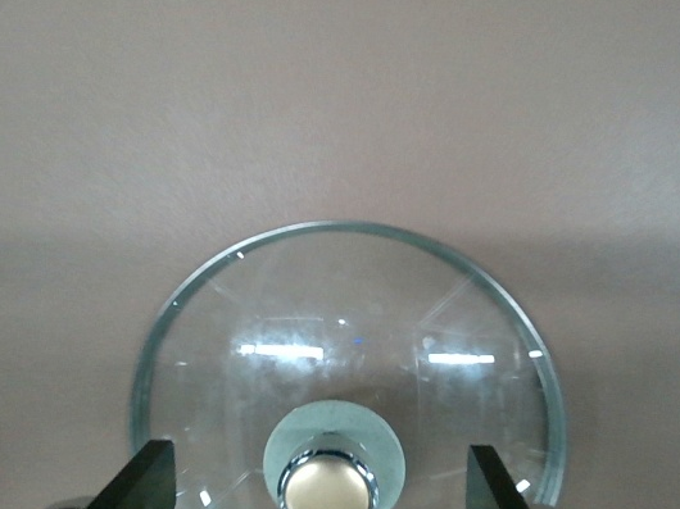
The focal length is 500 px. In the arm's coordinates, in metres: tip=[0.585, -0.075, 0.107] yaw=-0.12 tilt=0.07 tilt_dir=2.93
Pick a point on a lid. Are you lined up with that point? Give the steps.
Lid: at (349, 342)
Spot straight below the gripper: (344, 396)
Offset right in the image ≈ 0.001 m
Offset up in the image ≈ 0.020 m
Image right, in the arm's axes = (cos(yaw), sin(yaw)) = (cos(-0.12), sin(-0.12)) = (0.993, -0.120)
Image up, in the arm's axes = (-sin(yaw), cos(yaw)) = (0.120, 0.993)
Move = offset right * image right + offset up * image up = 0.001 * (0.993, -0.120) + 0.020 * (0.120, 0.993) = (0.003, 0.020) m
New position = tip + move = (0.585, -0.075) + (0.003, 0.020) = (0.588, -0.055) m
Distance to move = sqrt(0.003^2 + 0.020^2) = 0.02022 m
Lined up (within 0.02 m)? 0.02022 >= 0.02, so no
